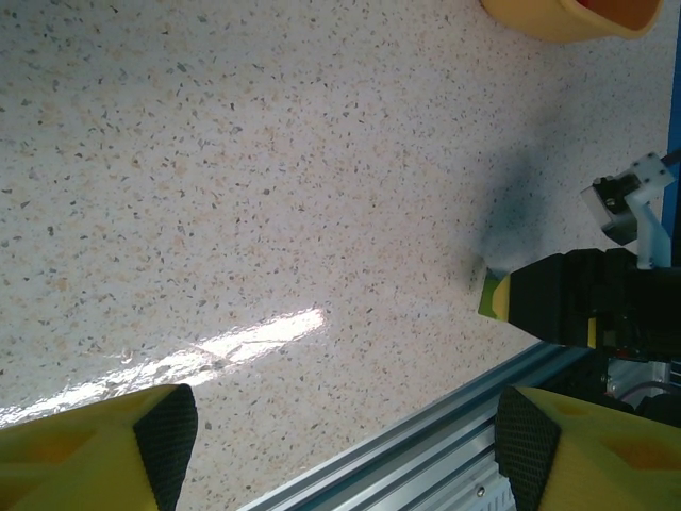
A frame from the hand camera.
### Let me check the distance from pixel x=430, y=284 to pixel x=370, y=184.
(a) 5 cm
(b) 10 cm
(b)

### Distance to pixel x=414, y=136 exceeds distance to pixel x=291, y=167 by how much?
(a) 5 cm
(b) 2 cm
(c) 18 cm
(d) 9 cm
(a)

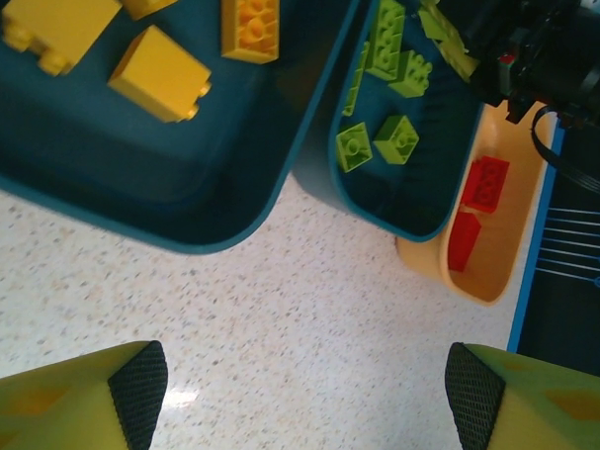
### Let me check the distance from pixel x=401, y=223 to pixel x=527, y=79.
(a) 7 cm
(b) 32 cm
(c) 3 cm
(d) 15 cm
(d)

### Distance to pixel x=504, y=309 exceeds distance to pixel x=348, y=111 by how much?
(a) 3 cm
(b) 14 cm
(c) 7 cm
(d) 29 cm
(d)

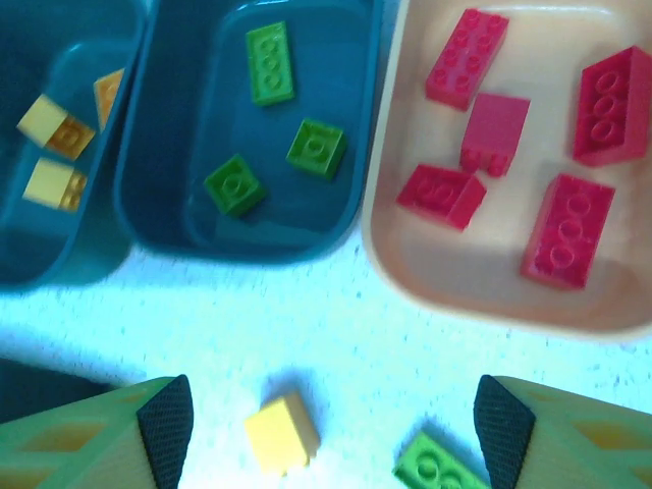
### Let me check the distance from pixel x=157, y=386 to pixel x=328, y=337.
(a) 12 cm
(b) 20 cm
(b)

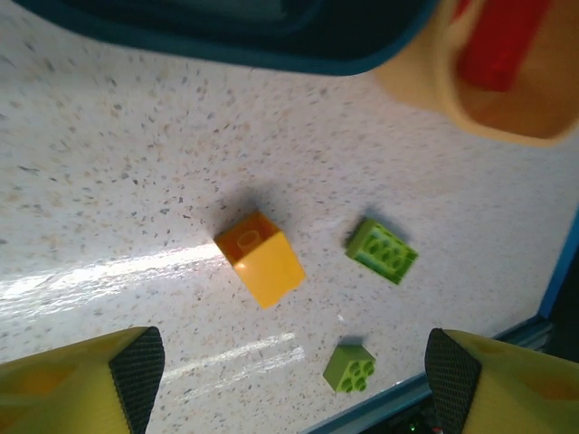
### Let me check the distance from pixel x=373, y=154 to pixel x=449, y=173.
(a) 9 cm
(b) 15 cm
(a)

